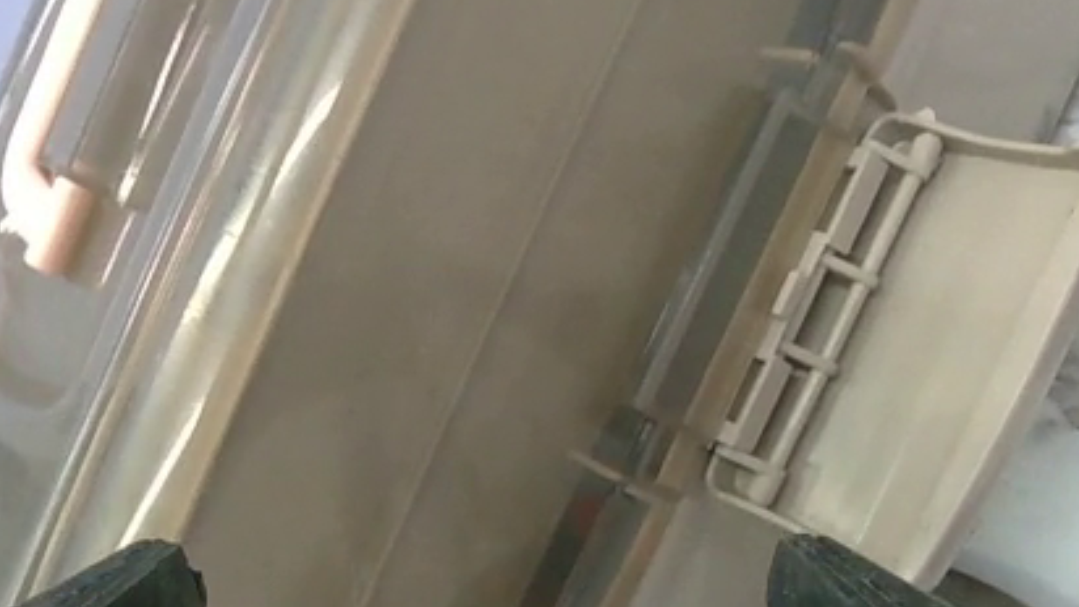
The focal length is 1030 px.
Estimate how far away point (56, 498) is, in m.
0.199
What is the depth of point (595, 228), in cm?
21.4
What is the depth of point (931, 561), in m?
0.187
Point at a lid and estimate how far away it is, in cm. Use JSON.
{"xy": [920, 320], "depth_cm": 20.2}
